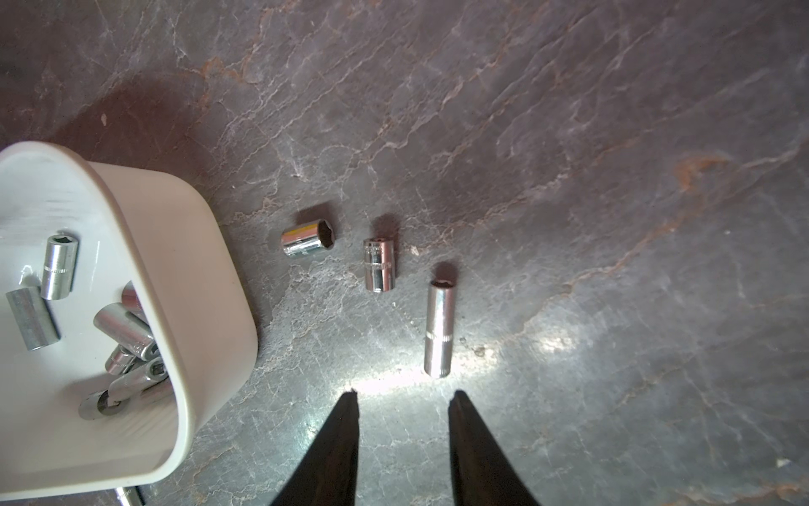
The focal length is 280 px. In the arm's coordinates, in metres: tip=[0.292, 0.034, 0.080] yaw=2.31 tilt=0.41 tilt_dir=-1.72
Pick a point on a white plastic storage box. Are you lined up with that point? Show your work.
White plastic storage box: pixel (136, 203)
Going straight down, the gripper lands at: (430, 333)
Gap right in the picture ≈ -0.136 m
Gap up in the picture ≈ 0.063 m
Picture right, in the arm's axes = (cos(yaw), sin(yaw)) = (cos(2.31), sin(2.31)) = (-0.674, 0.739)
Picture up, in the arm's axes = (-sin(yaw), cos(yaw)) = (-0.739, -0.674)
Move = gap right × picture right + gap up × picture up = -0.136 × (-0.674, 0.739) + 0.063 × (-0.739, -0.674) = (0.045, -0.143) m
Goal = tip + move = (0.292, 0.034) + (0.045, -0.143) = (0.337, -0.109) m
Distance to move = √(0.045² + (-0.143)²) = 0.150 m
Lined up (within 0.02 m)? 0.150 ≥ 0.02, so no
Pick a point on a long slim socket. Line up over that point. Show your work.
Long slim socket: pixel (442, 289)
Going straight down, the gripper lands at: (430, 333)
Gap right in the picture ≈ 0.005 m
Gap up in the picture ≈ 0.024 m
Picture right, in the arm's axes = (cos(yaw), sin(yaw)) = (cos(2.31), sin(2.31)) = (-0.674, 0.739)
Picture up, in the arm's axes = (-sin(yaw), cos(yaw)) = (-0.739, -0.674)
Move = gap right × picture right + gap up × picture up = 0.005 × (-0.674, 0.739) + 0.024 × (-0.739, -0.674) = (-0.021, -0.012) m
Goal = tip + move = (0.292, 0.034) + (-0.021, -0.012) = (0.271, 0.022) m
Distance to move = √((-0.021)² + (-0.012)²) = 0.024 m
Lined up before the move (within 0.02 m)? 0.024 ≥ 0.02, so no
